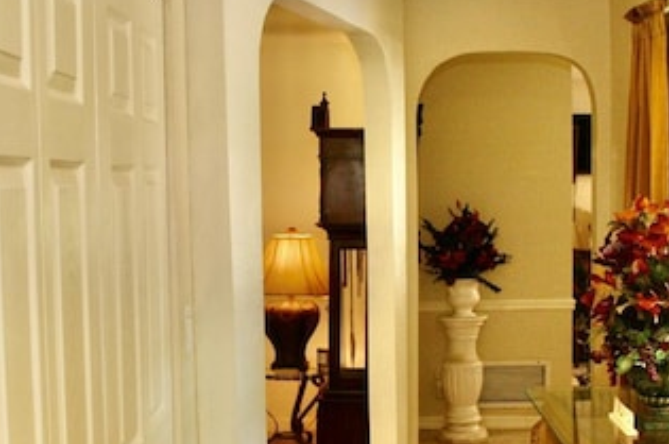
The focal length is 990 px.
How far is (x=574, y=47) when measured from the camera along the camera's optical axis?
4742 millimetres

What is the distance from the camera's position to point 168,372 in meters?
2.58

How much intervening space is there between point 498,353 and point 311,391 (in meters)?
1.23

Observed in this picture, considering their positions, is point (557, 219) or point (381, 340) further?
point (557, 219)

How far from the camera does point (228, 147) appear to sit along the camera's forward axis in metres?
2.78

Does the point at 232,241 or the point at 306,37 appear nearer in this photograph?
the point at 232,241

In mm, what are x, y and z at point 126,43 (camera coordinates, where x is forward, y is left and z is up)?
(2209, 461, 394)

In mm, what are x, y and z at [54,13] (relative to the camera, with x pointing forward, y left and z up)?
(1749, 491, 363)

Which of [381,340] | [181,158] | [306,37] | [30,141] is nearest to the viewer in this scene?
[30,141]

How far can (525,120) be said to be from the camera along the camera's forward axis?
20.5 feet

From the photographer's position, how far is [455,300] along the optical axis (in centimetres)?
604

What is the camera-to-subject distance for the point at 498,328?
249 inches

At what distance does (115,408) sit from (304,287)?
3253mm

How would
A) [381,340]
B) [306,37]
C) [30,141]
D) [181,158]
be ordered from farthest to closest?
[306,37], [381,340], [181,158], [30,141]

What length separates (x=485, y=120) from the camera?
623 centimetres

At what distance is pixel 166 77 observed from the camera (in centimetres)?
259

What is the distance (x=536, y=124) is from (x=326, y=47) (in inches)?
57.3

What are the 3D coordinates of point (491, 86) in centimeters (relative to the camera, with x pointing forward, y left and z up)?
(623, -98, 85)

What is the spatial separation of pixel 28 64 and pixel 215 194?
1.19m

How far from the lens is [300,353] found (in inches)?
219

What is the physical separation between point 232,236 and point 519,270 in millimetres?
3776

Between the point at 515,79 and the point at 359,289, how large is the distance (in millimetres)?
2093
